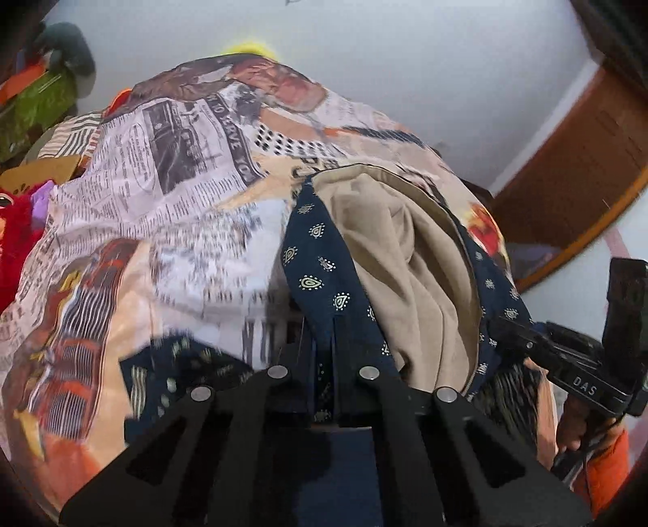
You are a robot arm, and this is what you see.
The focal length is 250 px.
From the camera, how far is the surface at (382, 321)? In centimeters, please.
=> 13.4cm, roughly.
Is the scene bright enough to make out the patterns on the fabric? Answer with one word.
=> Yes
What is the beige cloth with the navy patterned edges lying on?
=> It is lying on a bedspread with a newspaper-style print.
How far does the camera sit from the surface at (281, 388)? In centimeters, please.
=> Around 7.0cm.
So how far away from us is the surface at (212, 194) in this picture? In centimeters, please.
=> Its depth is about 28.6cm.
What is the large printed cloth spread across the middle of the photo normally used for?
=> It is normally used to cover a bed.
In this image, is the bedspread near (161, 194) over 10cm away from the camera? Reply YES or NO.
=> YES
